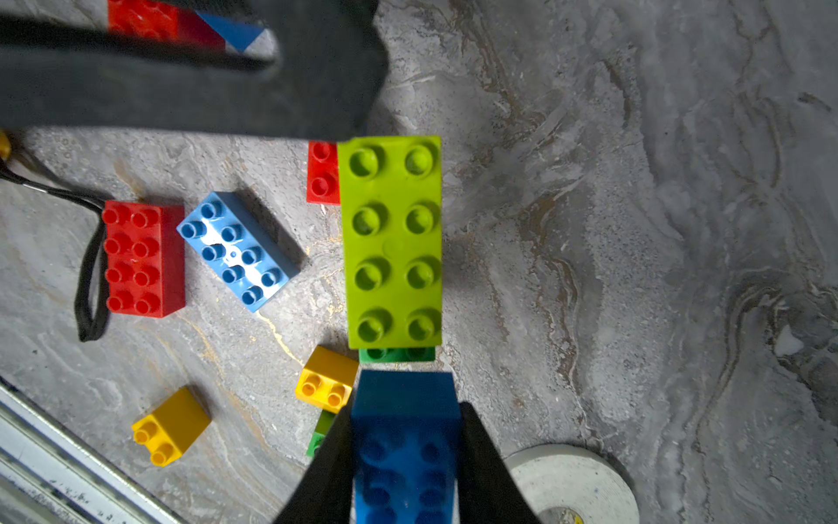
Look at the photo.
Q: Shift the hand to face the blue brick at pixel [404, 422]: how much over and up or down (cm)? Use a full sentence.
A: To point right at the blue brick at pixel [404, 422], I need to shift 0.1cm left and 1.2cm up.
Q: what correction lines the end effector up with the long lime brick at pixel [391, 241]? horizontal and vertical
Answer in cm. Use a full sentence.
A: In its own frame, the gripper should go toward the long lime brick at pixel [391, 241] by 0.5cm left and 5.0cm up.
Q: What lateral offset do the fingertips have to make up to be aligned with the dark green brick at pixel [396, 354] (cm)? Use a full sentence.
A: Taken left-right from the claw, the dark green brick at pixel [396, 354] is located 0.5cm left.
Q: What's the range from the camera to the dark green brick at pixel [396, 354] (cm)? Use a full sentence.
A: The dark green brick at pixel [396, 354] lies at roughly 11.0cm from the camera.
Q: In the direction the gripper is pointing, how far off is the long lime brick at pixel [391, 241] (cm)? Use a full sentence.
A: In the gripper's forward direction, the gap from the tips to the long lime brick at pixel [391, 241] measures 2.3cm.
